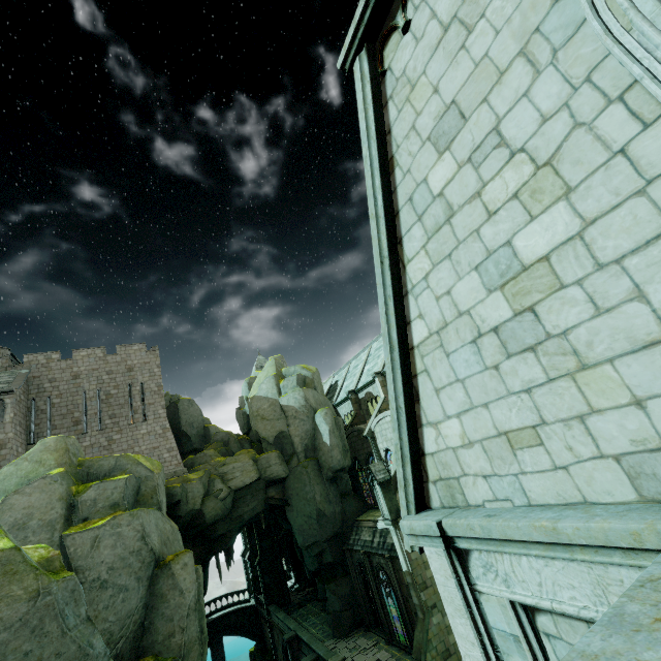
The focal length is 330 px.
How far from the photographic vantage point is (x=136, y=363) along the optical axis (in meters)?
30.0

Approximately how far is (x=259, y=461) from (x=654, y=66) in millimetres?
30957

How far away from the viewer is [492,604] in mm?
3451

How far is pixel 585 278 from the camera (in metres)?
2.62

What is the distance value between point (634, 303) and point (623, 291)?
109mm

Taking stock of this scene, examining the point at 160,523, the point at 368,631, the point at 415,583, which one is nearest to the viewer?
the point at 160,523

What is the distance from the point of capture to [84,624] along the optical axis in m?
8.96

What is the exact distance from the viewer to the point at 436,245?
154 inches

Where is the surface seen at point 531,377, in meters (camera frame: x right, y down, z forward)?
(1.87, 0.44, 3.08)

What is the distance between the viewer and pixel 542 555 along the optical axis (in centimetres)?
283

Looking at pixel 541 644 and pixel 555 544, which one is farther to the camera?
pixel 541 644

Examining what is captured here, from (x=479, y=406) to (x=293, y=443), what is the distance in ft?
93.7

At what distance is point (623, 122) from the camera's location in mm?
2340

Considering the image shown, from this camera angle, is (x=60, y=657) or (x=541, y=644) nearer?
(x=541, y=644)

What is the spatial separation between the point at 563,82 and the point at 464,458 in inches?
145

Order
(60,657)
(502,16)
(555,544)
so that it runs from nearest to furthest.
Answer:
1. (555,544)
2. (502,16)
3. (60,657)

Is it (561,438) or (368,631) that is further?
(368,631)

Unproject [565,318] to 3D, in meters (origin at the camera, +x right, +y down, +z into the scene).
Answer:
(1.98, -0.10, 2.79)

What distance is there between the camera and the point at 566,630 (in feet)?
9.61

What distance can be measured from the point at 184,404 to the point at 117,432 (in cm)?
1159

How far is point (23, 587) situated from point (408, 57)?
13.6 metres

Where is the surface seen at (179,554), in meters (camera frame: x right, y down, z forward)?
(-7.24, 10.70, 15.81)

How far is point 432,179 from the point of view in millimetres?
3873
